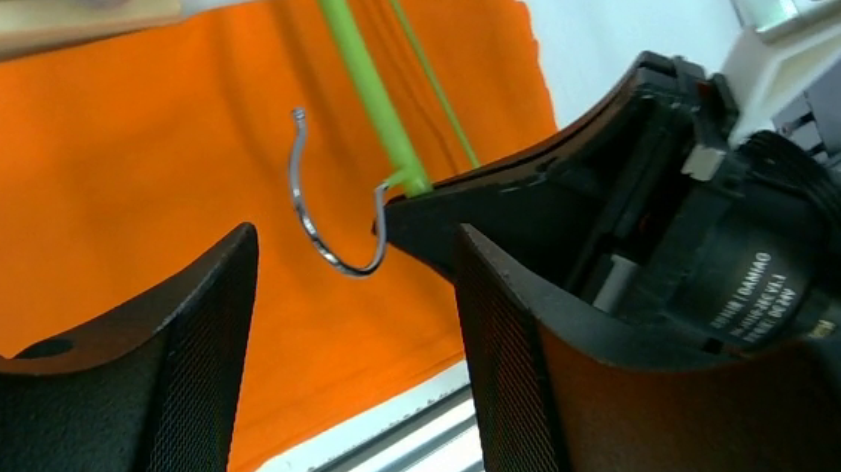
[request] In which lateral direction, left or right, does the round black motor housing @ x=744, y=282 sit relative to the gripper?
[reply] right
